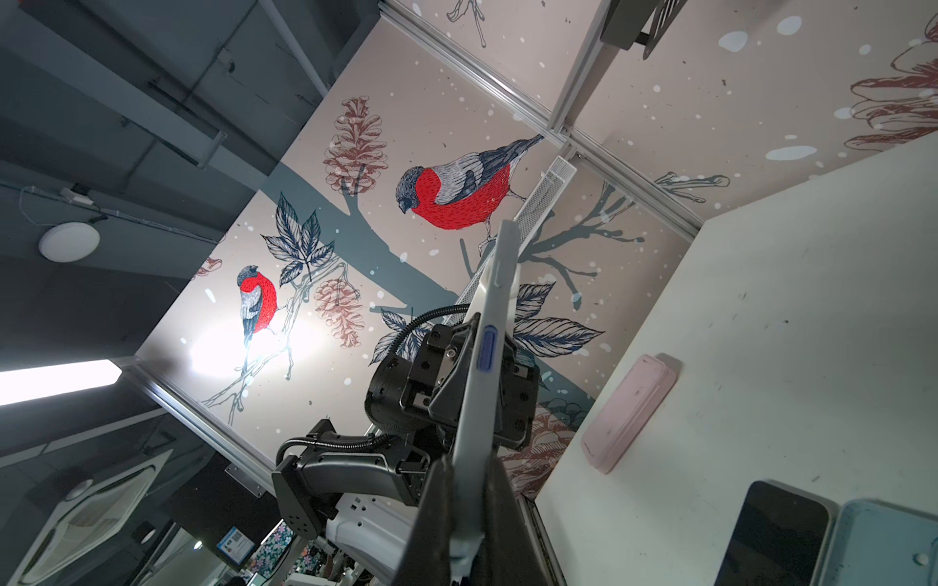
Would the pink case make it through a 10 cm-wide passage?
(1) No
(2) Yes
-> (2)
Give me a length estimate for the pink case.
(1) 20.0 cm
(2) 39.6 cm
-> (1)
What depth would a depth sensor at the camera report for the pink case?
(1) 28.6 cm
(2) 55.4 cm
-> (2)
Give the depth of the phone at (777, 546) relative to the camera.
(1) 18.3 cm
(2) 11.6 cm
(3) 7.4 cm
(4) 28.8 cm
-> (4)
